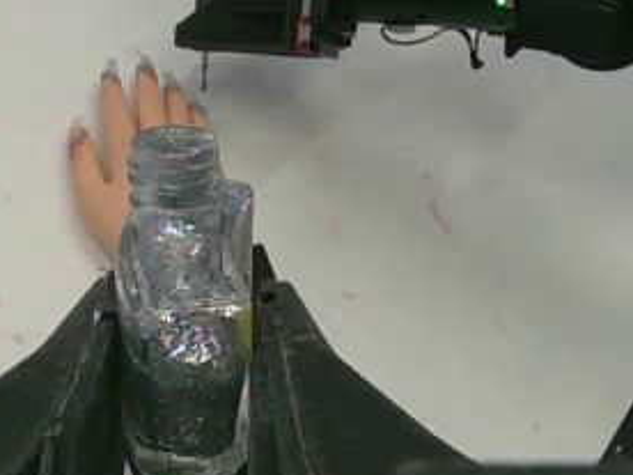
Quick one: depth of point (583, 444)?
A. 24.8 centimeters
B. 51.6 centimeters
B

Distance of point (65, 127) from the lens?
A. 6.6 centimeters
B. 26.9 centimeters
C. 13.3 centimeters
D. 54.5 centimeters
D

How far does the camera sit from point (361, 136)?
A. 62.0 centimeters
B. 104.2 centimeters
A

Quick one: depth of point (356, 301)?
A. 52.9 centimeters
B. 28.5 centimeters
A

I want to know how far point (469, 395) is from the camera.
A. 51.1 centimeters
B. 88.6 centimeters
A

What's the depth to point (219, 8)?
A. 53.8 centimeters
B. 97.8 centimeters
A

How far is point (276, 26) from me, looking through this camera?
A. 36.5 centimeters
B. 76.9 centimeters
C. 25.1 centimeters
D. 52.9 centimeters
D

